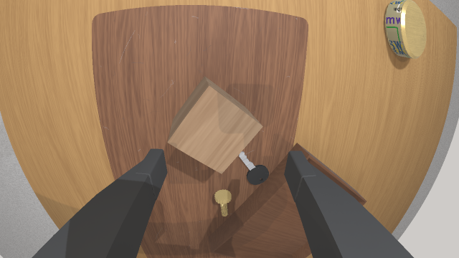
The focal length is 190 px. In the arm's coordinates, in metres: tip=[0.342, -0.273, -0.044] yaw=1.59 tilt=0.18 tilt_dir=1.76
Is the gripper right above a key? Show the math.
Key: at (254, 170)
Where the gripper would land: (219, 142)
Gap right in the picture ≈ 0.046 m
Gap up in the picture ≈ -0.064 m
Picture right, in the arm's axes = (cos(yaw), sin(yaw)) = (cos(1.59), sin(1.59)) = (-0.019, 1.000)
Picture up, in the arm's axes = (-sin(yaw), cos(yaw)) = (-1.000, -0.019)
Move = gap right × picture right + gap up × picture up = 0.046 × (-0.019, 1.000) + (-0.064) × (-1.000, -0.019) = (0.063, 0.047) m
Target = tip + move = (0.342, -0.273) + (0.063, 0.047) = (0.405, -0.226) m
Length of the move = √(0.063² + 0.047²) = 0.079 m
Lined up (within 0.02 m)? 0.079 ≥ 0.02, so no
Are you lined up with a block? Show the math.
Block: at (212, 127)
Where the gripper would land: (219, 142)
Gap right in the picture ≈ -0.005 m
Gap up in the picture ≈ 0.012 m
Picture right, in the arm's axes = (cos(yaw), sin(yaw)) = (cos(1.59), sin(1.59)) = (-0.019, 1.000)
Picture up, in the arm's axes = (-sin(yaw), cos(yaw)) = (-1.000, -0.019)
Move = gap right × picture right + gap up × picture up = -0.005 × (-0.019, 1.000) + 0.012 × (-1.000, -0.019) = (-0.012, -0.005) m
Target = tip + move = (0.342, -0.273) + (-0.012, -0.005) = (0.330, -0.278) m
Length of the move = √((-0.012)² + (-0.005)²) = 0.013 m
Lined up (within 0.02 m)? 0.013 < 0.02, so yes
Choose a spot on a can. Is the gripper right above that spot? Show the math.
Can: at (405, 28)
Where the gripper would land: (219, 142)
Gap right in the picture ≈ 0.230 m
Gap up in the picture ≈ 0.126 m
Picture right, in the arm's axes = (cos(yaw), sin(yaw)) = (cos(1.59), sin(1.59)) = (-0.019, 1.000)
Picture up, in the arm's axes = (-sin(yaw), cos(yaw)) = (-1.000, -0.019)
Move = gap right × picture right + gap up × picture up = 0.230 × (-0.019, 1.000) + 0.126 × (-1.000, -0.019) = (-0.130, 0.228) m
Target = tip + move = (0.342, -0.273) + (-0.130, 0.228) = (0.212, -0.045) m
Length of the move = √((-0.130)² + 0.228²) = 0.262 m
Lined up (within 0.02 m)? 0.262 ≥ 0.02, so no
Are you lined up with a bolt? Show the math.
Bolt: at (223, 198)
Where the gripper would land: (219, 142)
Gap right in the picture ≈ 0.008 m
Gap up in the picture ≈ -0.089 m
Picture right, in the arm's axes = (cos(yaw), sin(yaw)) = (cos(1.59), sin(1.59)) = (-0.019, 1.000)
Picture up, in the arm's axes = (-sin(yaw), cos(yaw)) = (-1.000, -0.019)
Move = gap right × picture right + gap up × picture up = 0.008 × (-0.019, 1.000) + (-0.089) × (-1.000, -0.019) = (0.089, 0.010) m
Target = tip + move = (0.342, -0.273) + (0.089, 0.010) = (0.431, -0.263) m
Length of the move = √(0.089² + 0.010²) = 0.090 m
Lined up (within 0.02 m)? 0.090 ≥ 0.02, so no
